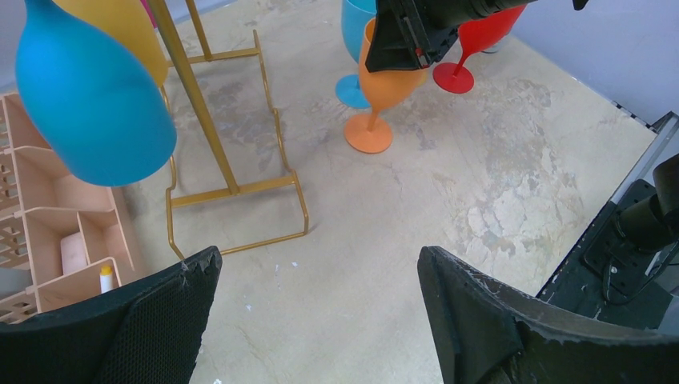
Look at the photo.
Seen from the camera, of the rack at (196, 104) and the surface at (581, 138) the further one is the surface at (581, 138).
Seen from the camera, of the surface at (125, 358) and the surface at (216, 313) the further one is the surface at (216, 313).
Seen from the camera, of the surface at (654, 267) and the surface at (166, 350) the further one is the surface at (654, 267).
